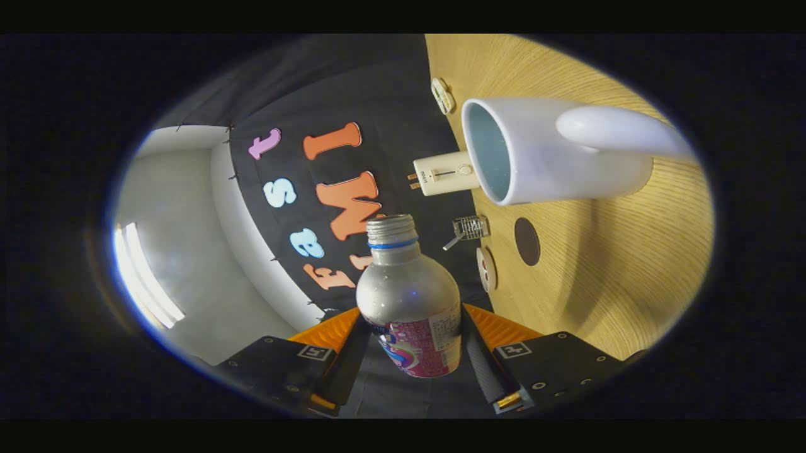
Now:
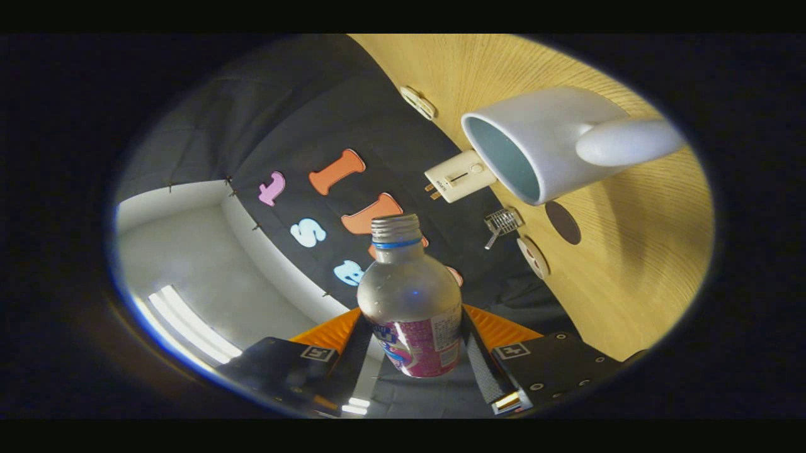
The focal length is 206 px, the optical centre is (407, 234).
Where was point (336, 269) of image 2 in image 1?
[293, 235]
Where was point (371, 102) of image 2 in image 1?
[391, 84]
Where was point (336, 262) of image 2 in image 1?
[295, 228]
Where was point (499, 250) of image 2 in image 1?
[455, 253]
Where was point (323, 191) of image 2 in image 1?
[311, 156]
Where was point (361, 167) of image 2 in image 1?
[357, 142]
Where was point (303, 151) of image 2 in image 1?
[306, 112]
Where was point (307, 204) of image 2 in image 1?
[290, 165]
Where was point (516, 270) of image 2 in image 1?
[465, 277]
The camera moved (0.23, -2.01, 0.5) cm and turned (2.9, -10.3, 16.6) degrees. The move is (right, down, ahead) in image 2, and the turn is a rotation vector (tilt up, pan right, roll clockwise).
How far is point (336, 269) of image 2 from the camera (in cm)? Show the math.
In image 1: (293, 235)
Lens distortion: too large to triangulate
Estimated depth: about 119.6 cm
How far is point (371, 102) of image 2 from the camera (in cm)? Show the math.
In image 1: (391, 84)
Lens distortion: too large to triangulate
Estimated depth: about 69.6 cm
